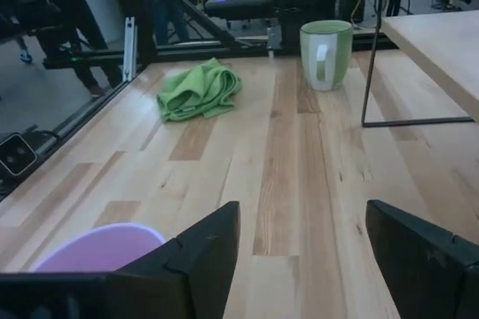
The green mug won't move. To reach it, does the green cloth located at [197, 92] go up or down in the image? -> Up.
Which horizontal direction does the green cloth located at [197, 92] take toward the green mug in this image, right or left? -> Right.
